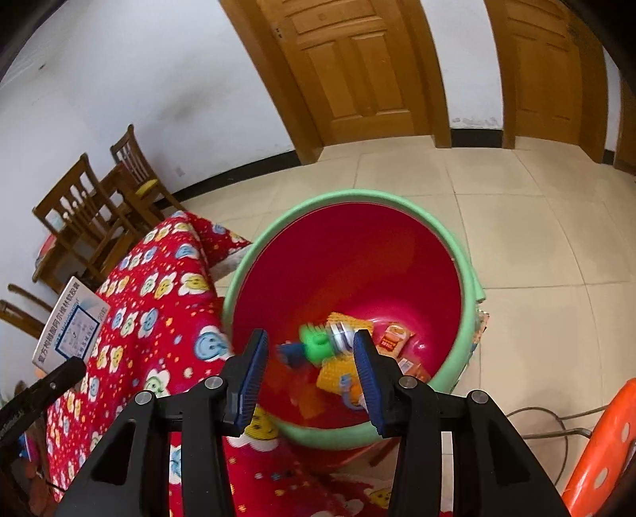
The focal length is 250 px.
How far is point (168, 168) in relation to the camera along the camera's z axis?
1804 mm

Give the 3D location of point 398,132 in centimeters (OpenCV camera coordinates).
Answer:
(56.8, -92.9, 137.4)

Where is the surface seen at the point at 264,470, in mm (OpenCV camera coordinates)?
(-26, 109, 101)

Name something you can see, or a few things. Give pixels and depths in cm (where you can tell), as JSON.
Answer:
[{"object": "blurred green toy", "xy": [318, 342]}, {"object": "red bin", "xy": [466, 274], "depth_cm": 16.0}]

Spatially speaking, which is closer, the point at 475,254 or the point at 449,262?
the point at 449,262

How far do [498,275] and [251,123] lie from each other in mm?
1592

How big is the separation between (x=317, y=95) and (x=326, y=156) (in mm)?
437

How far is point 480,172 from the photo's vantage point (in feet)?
3.12

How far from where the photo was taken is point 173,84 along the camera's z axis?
3.694 feet

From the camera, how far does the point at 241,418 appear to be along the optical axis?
6.5cm

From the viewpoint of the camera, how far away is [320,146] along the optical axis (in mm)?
1588

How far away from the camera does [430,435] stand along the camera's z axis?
0.05 metres

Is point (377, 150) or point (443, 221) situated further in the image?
point (377, 150)

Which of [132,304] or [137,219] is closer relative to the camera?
[132,304]

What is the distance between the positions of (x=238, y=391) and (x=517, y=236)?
1.03m

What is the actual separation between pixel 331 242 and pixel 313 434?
223 mm

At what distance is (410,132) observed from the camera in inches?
52.93

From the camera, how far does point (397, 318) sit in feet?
1.28
